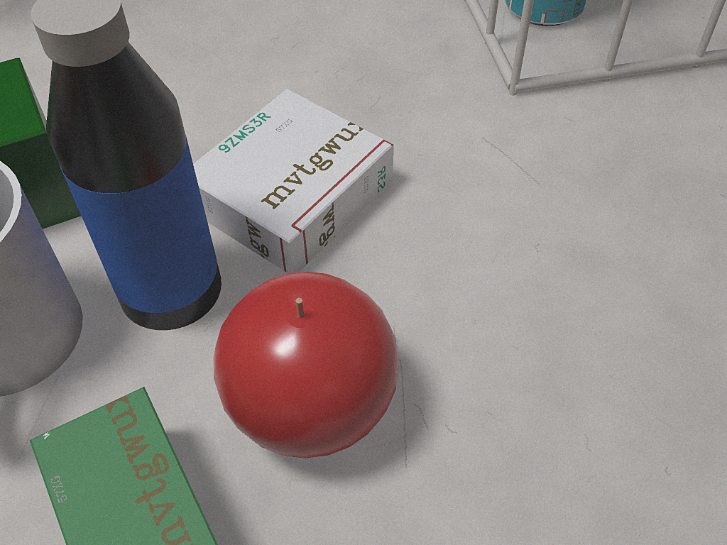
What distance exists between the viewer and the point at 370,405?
312 mm

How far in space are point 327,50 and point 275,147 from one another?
12.4cm

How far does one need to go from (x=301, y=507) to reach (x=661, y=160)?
0.914 feet

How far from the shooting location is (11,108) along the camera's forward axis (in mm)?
392

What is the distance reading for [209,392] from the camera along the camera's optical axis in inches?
14.48

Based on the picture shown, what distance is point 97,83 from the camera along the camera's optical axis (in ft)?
0.930

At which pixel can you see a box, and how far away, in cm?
(292,179), 40.9 cm

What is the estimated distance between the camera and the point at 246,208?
397mm

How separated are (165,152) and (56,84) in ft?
0.150

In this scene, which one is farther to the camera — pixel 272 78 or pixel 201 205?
pixel 272 78

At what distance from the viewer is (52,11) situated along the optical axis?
274 millimetres

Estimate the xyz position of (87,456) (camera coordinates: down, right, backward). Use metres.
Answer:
(0.070, -0.104, -0.306)

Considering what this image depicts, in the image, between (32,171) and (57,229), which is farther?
(57,229)

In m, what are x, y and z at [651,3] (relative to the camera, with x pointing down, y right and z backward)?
(-0.181, 0.194, -0.544)

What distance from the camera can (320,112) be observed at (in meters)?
0.439

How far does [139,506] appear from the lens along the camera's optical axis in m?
0.294

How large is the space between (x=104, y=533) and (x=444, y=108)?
0.307 meters

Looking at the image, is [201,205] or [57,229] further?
[57,229]
